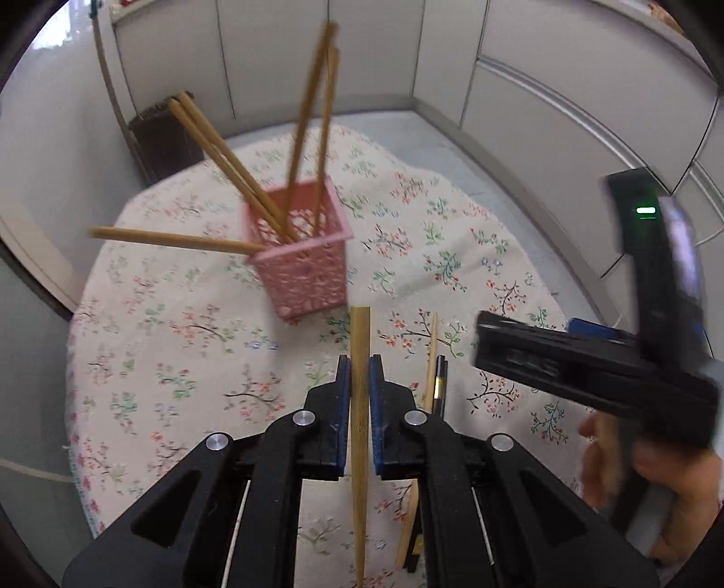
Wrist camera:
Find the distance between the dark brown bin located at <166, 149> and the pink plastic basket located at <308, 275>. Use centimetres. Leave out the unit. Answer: 89.2
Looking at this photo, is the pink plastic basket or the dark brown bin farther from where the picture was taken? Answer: dark brown bin
